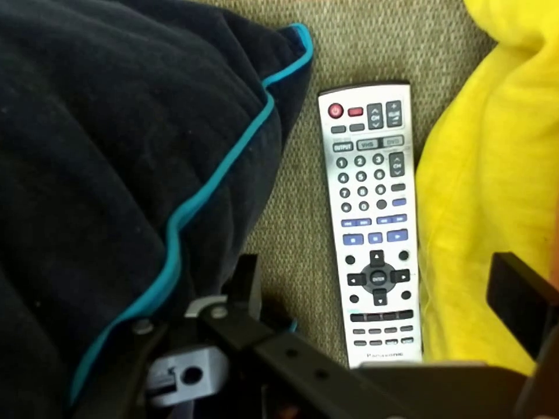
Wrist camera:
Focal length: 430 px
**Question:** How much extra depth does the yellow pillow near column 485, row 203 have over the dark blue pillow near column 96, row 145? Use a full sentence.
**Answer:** Relative to the dark blue pillow near column 96, row 145, the yellow pillow near column 485, row 203 is further back by 84mm.

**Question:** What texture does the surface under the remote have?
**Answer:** It has a coarse, woven fabric texture.

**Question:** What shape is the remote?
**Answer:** The remote is a long, narrow rectangle.

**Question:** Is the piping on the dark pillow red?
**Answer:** No, the piping on the dark pillow is teal blue.

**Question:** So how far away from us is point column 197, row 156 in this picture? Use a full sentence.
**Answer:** Judging by eye, point column 197, row 156 is 149mm from the camera.

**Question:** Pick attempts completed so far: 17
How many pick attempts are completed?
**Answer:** 17 pick attempts have been completed so far.

